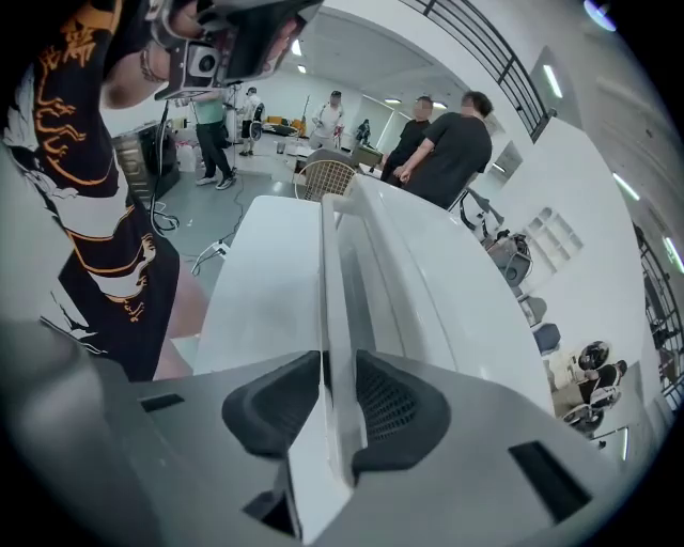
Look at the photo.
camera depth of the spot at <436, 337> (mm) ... 84
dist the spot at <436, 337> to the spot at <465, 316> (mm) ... 44
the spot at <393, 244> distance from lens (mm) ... 119
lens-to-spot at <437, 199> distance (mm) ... 833
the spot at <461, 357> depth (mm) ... 80
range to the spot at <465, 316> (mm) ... 104
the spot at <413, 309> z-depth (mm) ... 93
